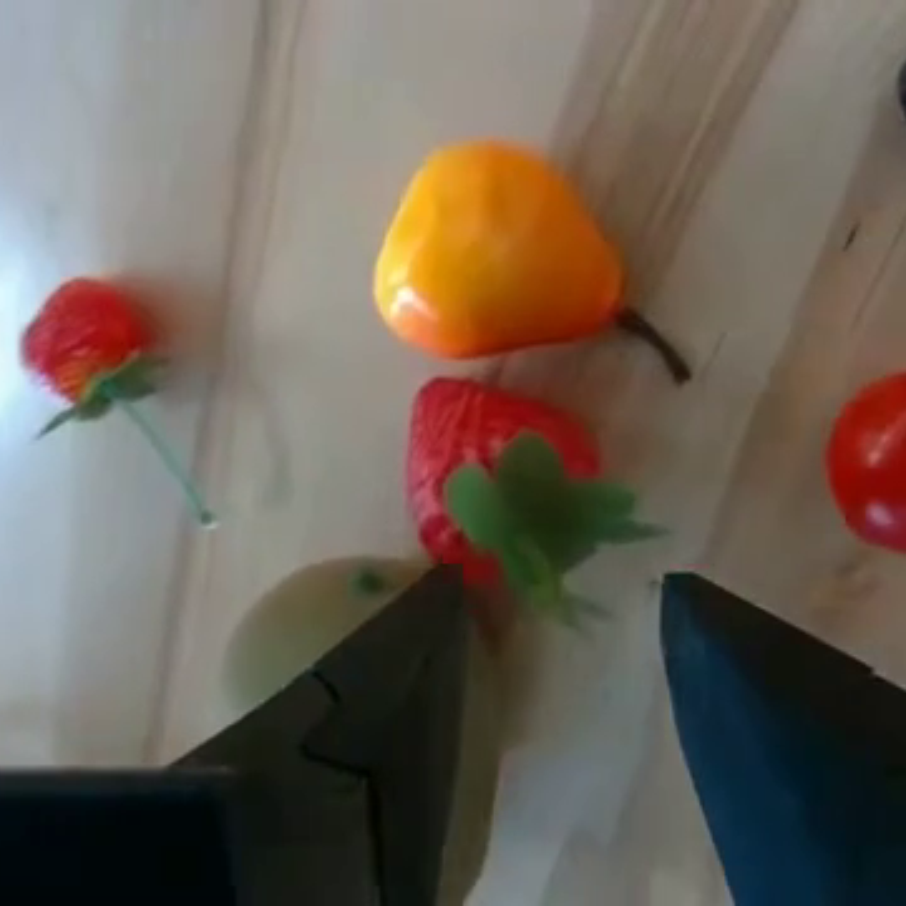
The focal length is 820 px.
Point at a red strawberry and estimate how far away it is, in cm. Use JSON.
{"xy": [489, 466], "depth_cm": 11.6}
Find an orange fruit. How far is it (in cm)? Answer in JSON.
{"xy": [489, 252], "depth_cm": 11.3}
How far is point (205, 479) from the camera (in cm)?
16.9
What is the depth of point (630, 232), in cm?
12.8
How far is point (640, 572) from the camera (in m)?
0.143
